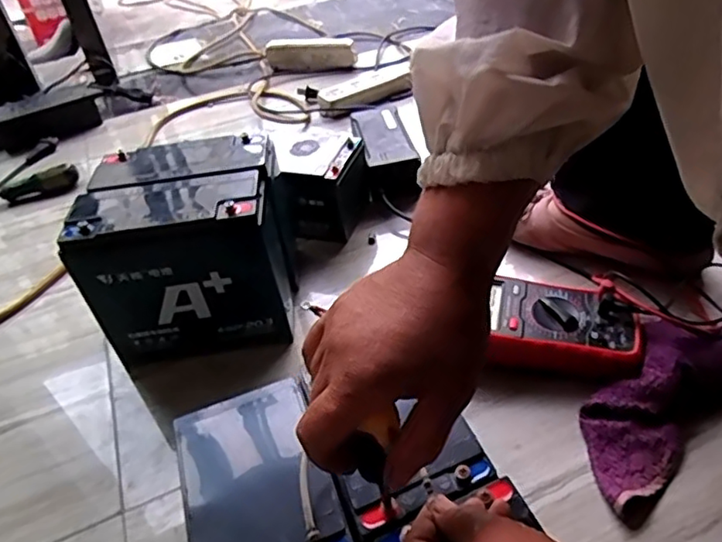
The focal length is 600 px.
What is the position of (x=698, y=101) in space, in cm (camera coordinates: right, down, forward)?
(16.7, -8.4, 28.4)

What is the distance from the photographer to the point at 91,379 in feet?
2.114

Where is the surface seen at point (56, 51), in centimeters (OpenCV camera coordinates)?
(-80.0, -57.9, 159.6)

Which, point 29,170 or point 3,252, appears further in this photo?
point 29,170

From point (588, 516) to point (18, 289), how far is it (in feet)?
2.253

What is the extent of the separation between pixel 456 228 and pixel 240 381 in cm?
37.4

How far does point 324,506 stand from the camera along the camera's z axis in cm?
39.3

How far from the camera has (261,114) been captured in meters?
1.010

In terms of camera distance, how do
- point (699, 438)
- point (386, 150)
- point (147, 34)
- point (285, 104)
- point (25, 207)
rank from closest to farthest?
point (699, 438) < point (386, 150) < point (25, 207) < point (285, 104) < point (147, 34)

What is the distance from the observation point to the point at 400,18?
1.296m

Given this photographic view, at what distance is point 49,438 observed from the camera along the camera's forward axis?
0.596m

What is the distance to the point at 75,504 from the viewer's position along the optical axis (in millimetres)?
538

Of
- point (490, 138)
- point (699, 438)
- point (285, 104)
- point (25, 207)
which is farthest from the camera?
point (285, 104)

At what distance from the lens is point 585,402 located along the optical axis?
0.521m

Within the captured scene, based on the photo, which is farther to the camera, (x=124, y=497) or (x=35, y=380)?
(x=35, y=380)

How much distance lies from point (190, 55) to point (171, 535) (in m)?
1.024

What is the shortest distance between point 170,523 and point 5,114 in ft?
2.687

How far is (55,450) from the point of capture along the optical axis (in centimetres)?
58.5

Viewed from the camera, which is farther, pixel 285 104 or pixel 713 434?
pixel 285 104

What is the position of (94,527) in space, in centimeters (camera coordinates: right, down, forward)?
(-22.2, 21.4, 52.1)

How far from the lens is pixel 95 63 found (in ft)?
3.804

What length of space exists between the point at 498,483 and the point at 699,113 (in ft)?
0.835

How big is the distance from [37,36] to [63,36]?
38.2cm
